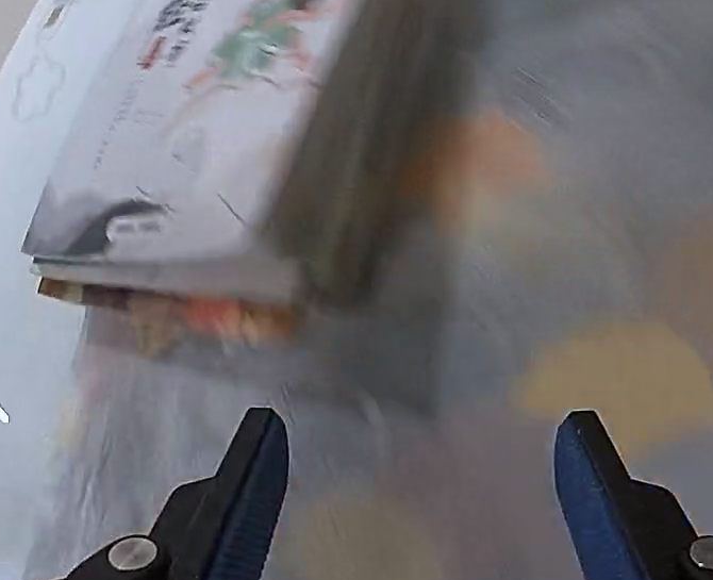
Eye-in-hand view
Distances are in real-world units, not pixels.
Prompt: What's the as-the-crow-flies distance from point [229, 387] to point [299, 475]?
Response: Taking depth into account, point [229, 387] and point [299, 475] are 5.0 centimetres apart.

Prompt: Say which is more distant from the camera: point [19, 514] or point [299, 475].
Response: Of point [19, 514] and point [299, 475], the one farther from the camera is point [19, 514].

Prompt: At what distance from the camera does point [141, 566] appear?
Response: The depth of point [141, 566] is 7.8 centimetres.

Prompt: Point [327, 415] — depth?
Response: Along the camera's viewing axis, point [327, 415] is 22.5 centimetres out.

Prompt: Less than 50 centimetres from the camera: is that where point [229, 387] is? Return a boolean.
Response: true

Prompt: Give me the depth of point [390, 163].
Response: From where the picture was taken, point [390, 163] is about 22.6 centimetres away.

